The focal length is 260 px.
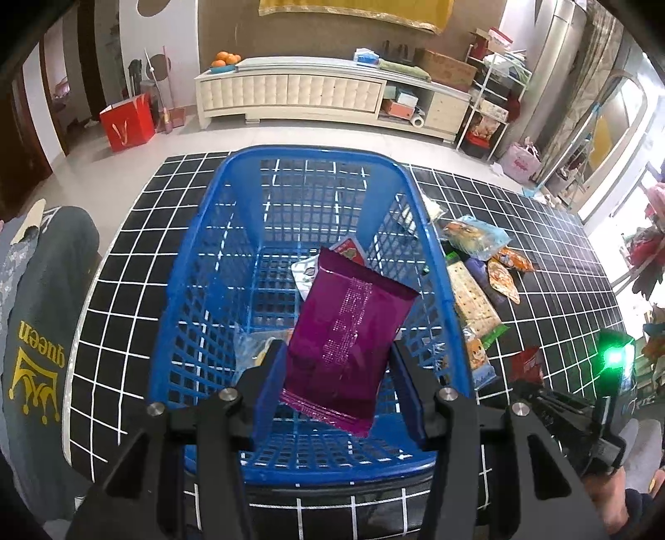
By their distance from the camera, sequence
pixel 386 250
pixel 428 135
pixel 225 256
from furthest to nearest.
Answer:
pixel 428 135
pixel 386 250
pixel 225 256

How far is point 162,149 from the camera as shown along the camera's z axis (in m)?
1.155

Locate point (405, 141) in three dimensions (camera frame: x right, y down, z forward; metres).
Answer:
(0.439, -0.884, 1.420)

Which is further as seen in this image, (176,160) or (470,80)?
(470,80)

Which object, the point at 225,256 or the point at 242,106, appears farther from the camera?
the point at 242,106

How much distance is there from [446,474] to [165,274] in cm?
33.9

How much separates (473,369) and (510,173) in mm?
1865

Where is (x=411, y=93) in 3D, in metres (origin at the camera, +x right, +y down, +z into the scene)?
(0.469, -1.162, 1.237)

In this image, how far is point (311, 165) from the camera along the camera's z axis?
23.3cm

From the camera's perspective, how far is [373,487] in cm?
9.2

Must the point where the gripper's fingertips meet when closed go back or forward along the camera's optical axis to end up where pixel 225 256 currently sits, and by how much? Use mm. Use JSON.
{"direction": "forward", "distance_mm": 81}

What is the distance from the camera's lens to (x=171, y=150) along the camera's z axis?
45.20 inches

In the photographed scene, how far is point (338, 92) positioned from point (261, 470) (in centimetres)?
163.3

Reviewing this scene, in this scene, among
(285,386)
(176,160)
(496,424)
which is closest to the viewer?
(496,424)

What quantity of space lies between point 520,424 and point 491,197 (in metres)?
0.539

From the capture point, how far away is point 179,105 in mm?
1337

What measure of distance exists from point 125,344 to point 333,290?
0.902ft

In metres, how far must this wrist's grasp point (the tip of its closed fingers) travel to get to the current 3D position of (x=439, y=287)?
0.078

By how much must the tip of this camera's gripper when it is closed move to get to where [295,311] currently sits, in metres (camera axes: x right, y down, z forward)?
(-0.045, 0.001, 0.142)

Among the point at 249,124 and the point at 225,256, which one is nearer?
the point at 225,256

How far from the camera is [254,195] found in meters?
0.246

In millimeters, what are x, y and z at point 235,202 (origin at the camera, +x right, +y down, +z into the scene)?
(-99, -75, 226)

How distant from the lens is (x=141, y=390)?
19.3 cm

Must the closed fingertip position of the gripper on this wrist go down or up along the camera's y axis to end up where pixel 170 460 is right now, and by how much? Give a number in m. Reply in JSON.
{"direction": "down", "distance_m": 0.017}

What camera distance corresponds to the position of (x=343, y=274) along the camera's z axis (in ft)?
0.390

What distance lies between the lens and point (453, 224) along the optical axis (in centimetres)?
33.3

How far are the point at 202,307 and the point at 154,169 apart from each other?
140.8 cm
